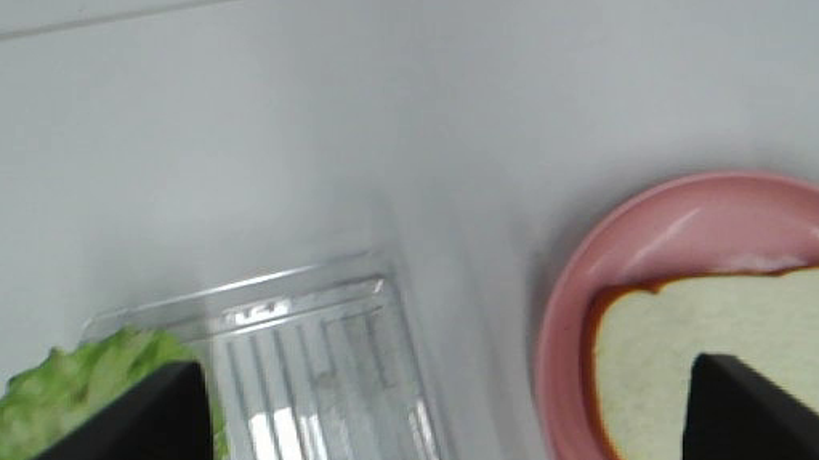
**Checking alignment with the plate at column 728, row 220: does the arm go left or right?
a) right b) left**
a

**how far forward along the gripper's axis is the bread at column 789, row 324 relative to the finger tips
a) 13 cm b) 8 cm c) 23 cm**
c

**How far in front of the end effector tip, along its axis, is the plate?
a) 26 cm b) 41 cm c) 62 cm d) 17 cm**
a

**The bread at column 789, row 324, left or right of the fingertips, and how much?
a) right: 17 cm b) left: 17 cm**
a

